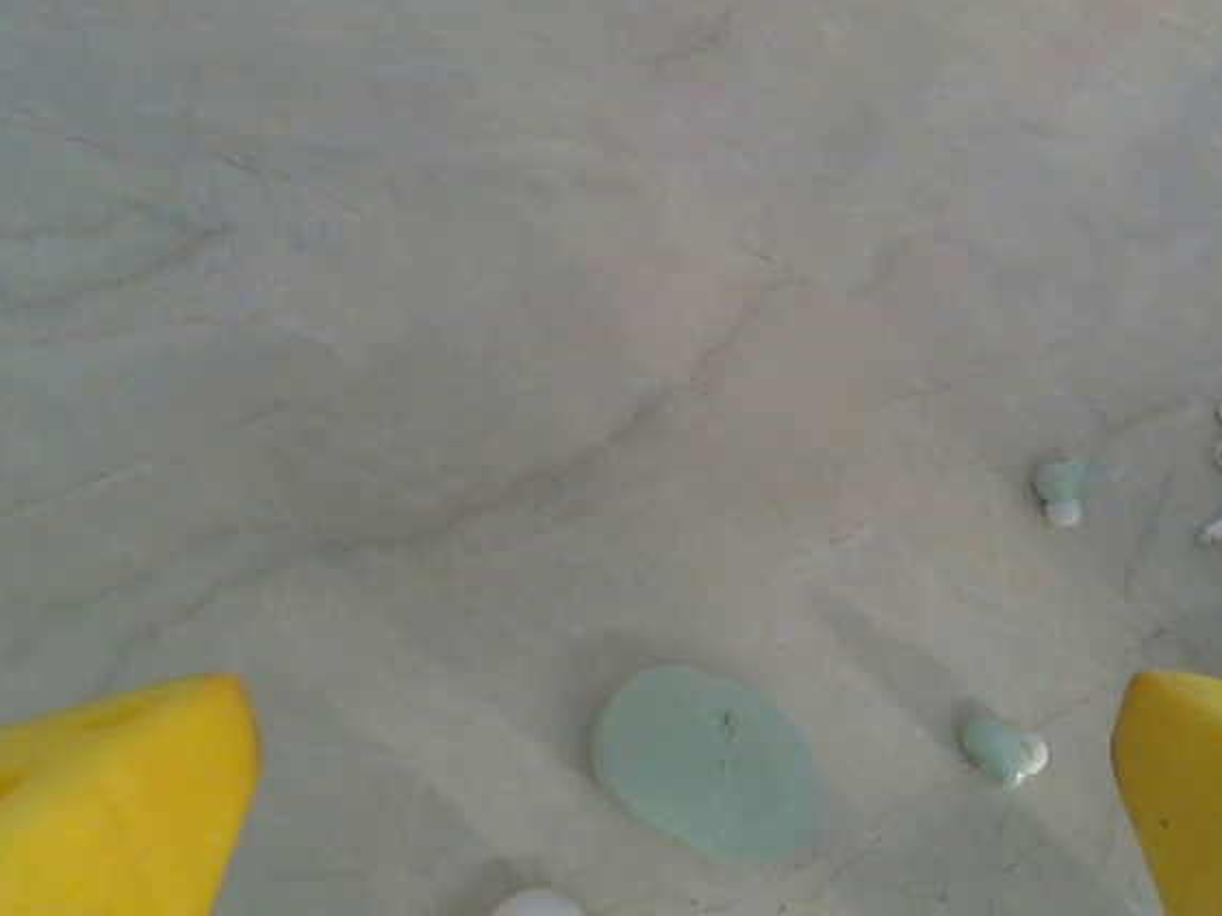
Which has the lower depth value, the table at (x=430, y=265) or the pale green charging case? Answer in a sentence.
=> For the table versus the pale green charging case, closer to the camera is the pale green charging case.
Along its longest axis, how long is the pale green charging case? Answer in a sentence.
=> Lengthwise, the pale green charging case comes in at around 62 millimeters.
Tell me if the pale green charging case would slide into a 70 millimeters opening without touching the sides. Answer yes or no.
=> Yes
Estimate how far the pale green charging case at (x=706, y=760) lies from the table in the physical scene. Answer in a sentence.
=> The estimated distance from the pale green charging case to the table is 182 millimeters.
